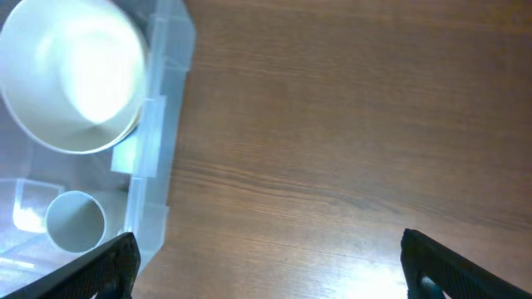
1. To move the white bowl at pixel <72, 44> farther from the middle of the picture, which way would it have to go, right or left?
Left.
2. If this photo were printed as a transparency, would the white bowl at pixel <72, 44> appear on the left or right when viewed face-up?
Left.
